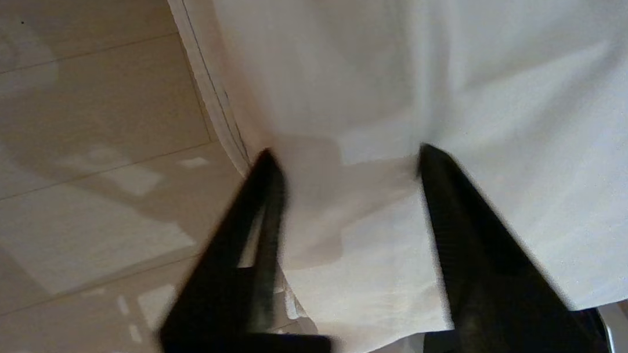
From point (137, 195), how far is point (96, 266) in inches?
6.27

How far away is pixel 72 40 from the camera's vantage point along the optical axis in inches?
23.25

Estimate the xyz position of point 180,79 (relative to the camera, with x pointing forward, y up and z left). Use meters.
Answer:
(0.647, 0.165, 0.228)

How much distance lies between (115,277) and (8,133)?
306mm

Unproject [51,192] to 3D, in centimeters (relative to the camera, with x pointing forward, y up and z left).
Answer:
(65.4, -2.8, 45.3)

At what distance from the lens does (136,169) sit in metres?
0.68

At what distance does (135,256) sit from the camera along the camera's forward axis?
0.72 m

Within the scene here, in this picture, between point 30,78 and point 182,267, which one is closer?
point 30,78

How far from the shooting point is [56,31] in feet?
1.91

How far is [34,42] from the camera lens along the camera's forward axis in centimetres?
57.9

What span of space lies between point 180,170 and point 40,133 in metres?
0.23

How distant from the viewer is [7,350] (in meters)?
0.71

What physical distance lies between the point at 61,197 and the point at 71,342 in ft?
0.94

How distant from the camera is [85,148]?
64.5 cm

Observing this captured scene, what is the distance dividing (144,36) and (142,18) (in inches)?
1.07

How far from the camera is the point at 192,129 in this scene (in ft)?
2.23

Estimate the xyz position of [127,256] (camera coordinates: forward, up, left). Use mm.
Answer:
(715, -151, 351)

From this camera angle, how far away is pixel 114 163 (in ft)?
2.18

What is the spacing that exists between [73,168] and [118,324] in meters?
0.31
